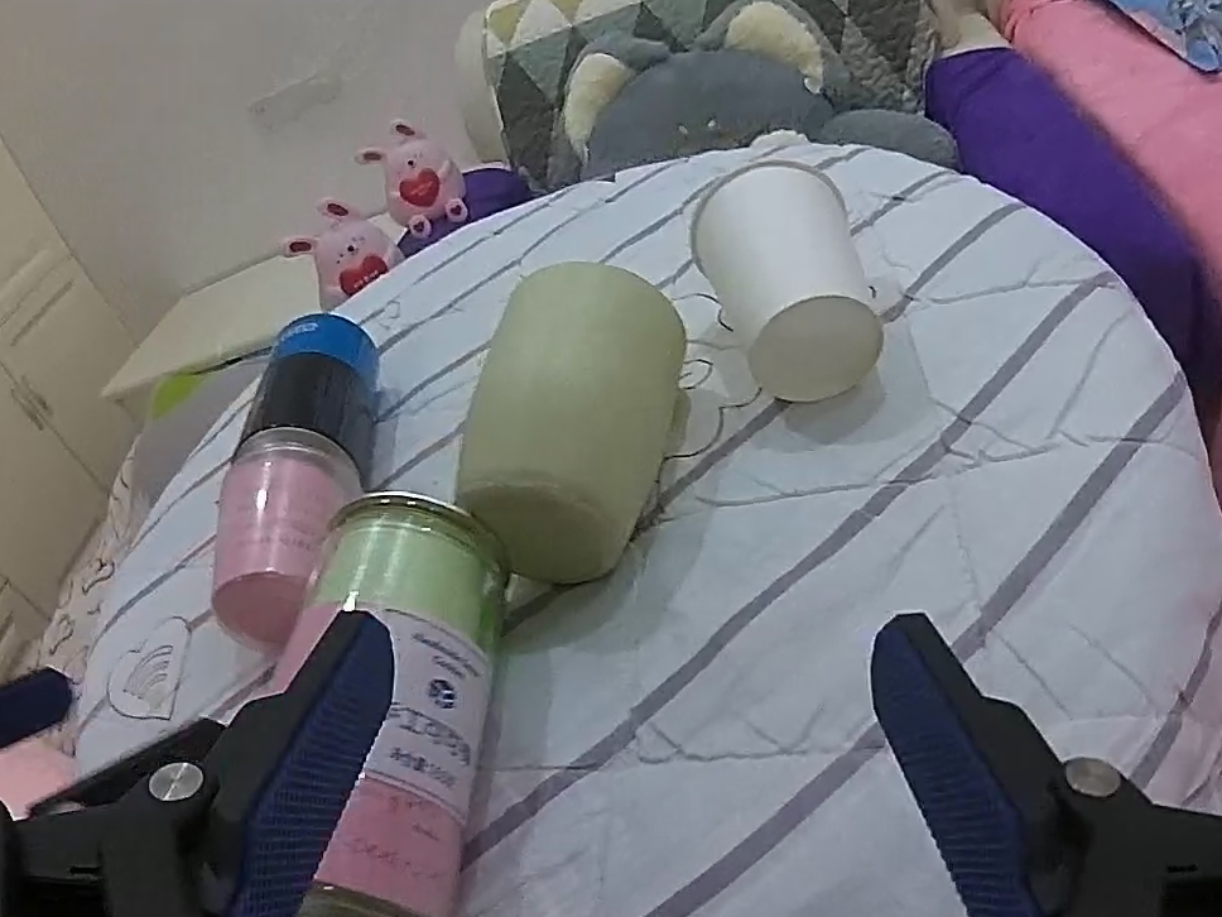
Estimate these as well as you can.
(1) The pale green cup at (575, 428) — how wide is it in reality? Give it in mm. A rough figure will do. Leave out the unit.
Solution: 73
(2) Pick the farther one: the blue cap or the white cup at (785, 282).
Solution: blue cap
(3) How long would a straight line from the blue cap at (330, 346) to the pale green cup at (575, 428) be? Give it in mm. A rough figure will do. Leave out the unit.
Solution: 196
